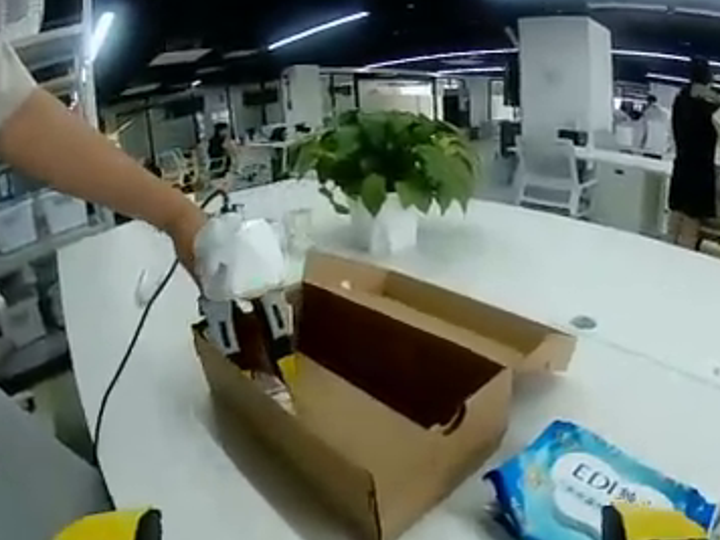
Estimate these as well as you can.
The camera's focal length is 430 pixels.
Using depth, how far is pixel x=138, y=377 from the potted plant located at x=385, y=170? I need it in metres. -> 0.55m
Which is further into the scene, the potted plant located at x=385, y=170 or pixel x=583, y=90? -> Pixel x=583, y=90
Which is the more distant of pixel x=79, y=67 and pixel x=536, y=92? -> Pixel x=536, y=92
